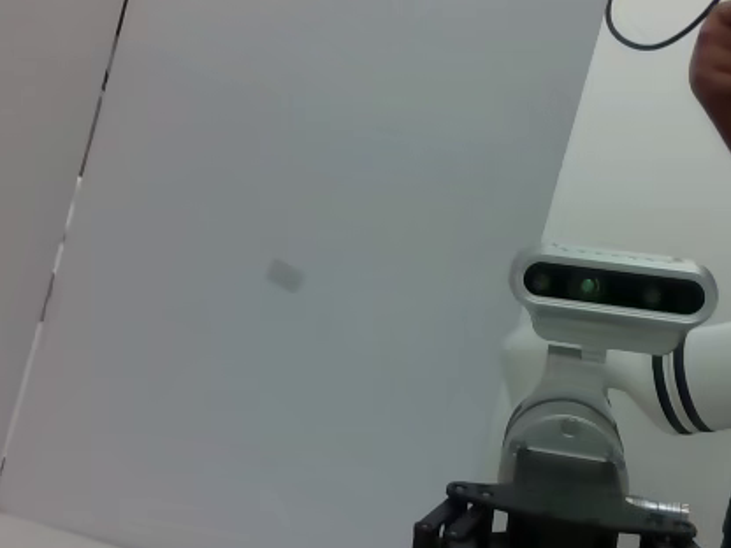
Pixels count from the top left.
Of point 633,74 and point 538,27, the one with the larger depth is point 633,74.
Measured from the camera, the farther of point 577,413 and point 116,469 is point 116,469.
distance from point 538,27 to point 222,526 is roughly 0.507 m
